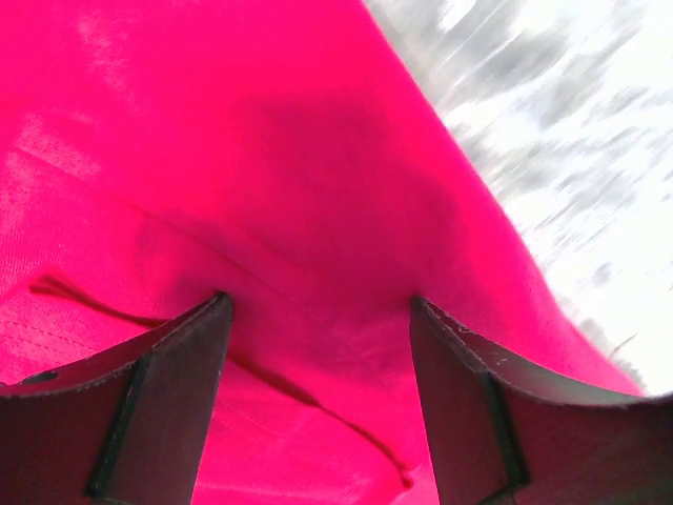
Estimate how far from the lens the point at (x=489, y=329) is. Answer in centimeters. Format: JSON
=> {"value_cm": 17.1}
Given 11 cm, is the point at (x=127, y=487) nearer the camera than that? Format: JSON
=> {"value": true}
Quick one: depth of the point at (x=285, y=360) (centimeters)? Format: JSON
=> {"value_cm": 16.2}
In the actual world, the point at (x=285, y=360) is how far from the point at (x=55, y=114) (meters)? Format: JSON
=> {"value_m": 0.111}
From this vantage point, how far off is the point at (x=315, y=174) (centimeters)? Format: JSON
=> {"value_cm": 13.3}
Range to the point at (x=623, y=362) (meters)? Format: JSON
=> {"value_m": 0.216}
